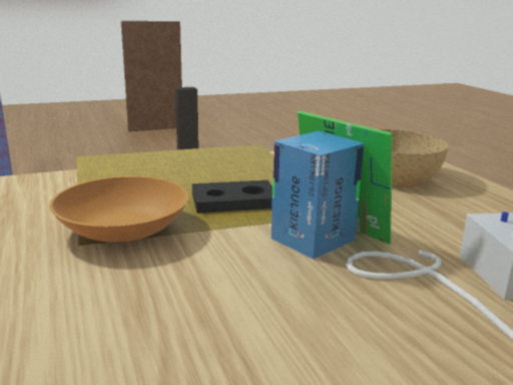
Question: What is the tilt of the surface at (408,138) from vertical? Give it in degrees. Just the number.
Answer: 5

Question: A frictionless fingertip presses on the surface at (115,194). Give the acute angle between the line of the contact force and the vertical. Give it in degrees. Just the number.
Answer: 48

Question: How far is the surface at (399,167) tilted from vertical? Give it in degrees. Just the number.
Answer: 13

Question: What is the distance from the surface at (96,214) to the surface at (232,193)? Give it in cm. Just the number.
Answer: 15.9

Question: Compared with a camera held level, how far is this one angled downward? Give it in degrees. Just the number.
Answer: 21

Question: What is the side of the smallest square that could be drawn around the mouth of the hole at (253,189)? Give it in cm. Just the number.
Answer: 2.9

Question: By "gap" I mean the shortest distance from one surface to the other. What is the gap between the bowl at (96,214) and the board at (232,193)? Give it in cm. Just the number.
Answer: 2.5

